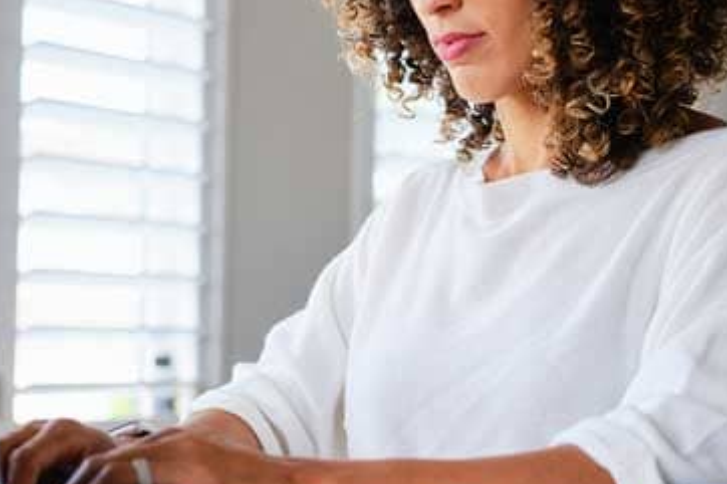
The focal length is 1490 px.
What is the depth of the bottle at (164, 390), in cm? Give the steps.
Opposite edges: (163, 350), (163, 421)
Physical span ~ 15.2 cm
Apparent span = 421 - 350 = 71 px
Depth = focal length * physical span / apparent span = 1490 * 15.2 / 71 = 319.0 cm
